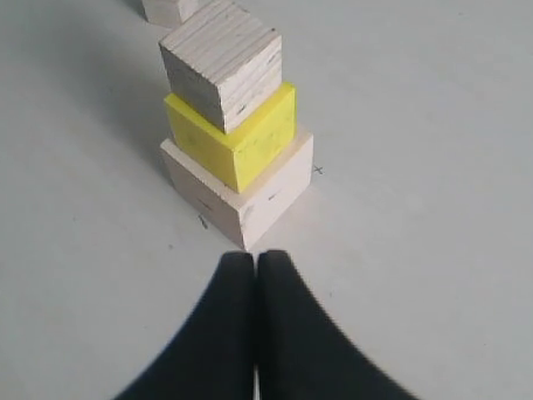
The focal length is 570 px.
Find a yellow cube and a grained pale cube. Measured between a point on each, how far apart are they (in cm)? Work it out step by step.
Yellow cube: at (239, 156), depth: about 35.8 cm
Grained pale cube: at (222, 57), depth: about 31.7 cm
Difference across the image: about 5.6 cm
Depth difference = 35.8 - 31.7 = 4.1 cm
Distance = sqrt(difference across the image^2 + depth difference^2) = sqrt(5.6^2 + 4.1^2) = 6.9 cm
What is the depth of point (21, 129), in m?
0.54
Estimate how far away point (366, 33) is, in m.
0.57
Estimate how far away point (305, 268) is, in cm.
45.0
